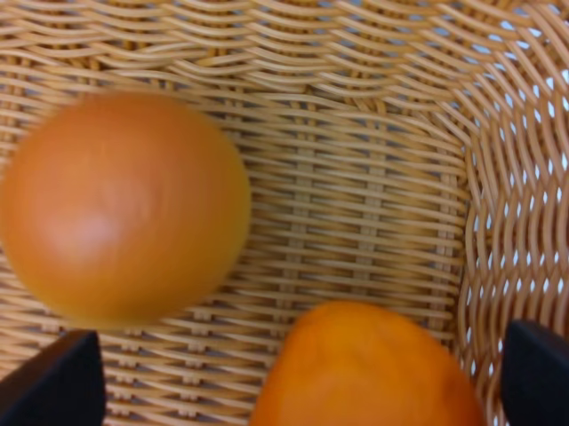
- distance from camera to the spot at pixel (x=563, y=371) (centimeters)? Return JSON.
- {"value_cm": 10}
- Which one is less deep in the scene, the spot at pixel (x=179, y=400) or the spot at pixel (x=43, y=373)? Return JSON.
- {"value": "spot at pixel (x=43, y=373)"}
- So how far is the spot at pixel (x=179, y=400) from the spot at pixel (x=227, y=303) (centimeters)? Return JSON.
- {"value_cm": 4}
